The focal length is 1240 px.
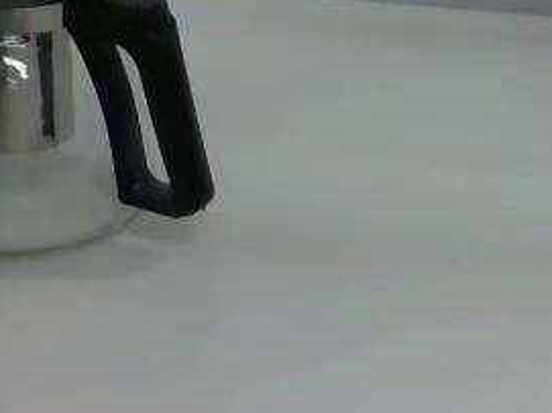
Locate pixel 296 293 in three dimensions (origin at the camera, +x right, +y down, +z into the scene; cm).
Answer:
(0.8, 3.4, 49.0)

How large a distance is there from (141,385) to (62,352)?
0.037m

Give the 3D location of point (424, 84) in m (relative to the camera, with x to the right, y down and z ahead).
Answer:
(0.086, -0.071, 0.716)

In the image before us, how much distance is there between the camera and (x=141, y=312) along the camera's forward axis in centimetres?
47.5

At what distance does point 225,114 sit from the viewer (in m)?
0.668

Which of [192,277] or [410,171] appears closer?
[192,277]

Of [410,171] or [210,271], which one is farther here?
[410,171]

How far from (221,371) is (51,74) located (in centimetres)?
14.8

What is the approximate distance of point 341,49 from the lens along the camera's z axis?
77.4 centimetres

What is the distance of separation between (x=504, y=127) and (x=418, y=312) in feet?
0.680

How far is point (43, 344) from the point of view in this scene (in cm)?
45.4

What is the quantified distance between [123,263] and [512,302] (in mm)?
157

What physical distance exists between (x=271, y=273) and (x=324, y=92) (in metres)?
0.217

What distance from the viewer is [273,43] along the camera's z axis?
30.76 inches

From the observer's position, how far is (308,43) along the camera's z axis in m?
0.782

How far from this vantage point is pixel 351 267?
0.510m

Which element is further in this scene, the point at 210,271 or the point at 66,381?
the point at 210,271

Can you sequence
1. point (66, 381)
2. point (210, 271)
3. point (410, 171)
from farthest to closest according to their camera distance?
1. point (410, 171)
2. point (210, 271)
3. point (66, 381)

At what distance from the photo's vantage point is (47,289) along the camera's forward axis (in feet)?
1.607

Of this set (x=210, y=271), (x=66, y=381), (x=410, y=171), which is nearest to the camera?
(x=66, y=381)

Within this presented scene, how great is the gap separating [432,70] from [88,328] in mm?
345

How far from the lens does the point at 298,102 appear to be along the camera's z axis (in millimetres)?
685

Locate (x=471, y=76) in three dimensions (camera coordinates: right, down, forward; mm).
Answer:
(114, -76, 728)
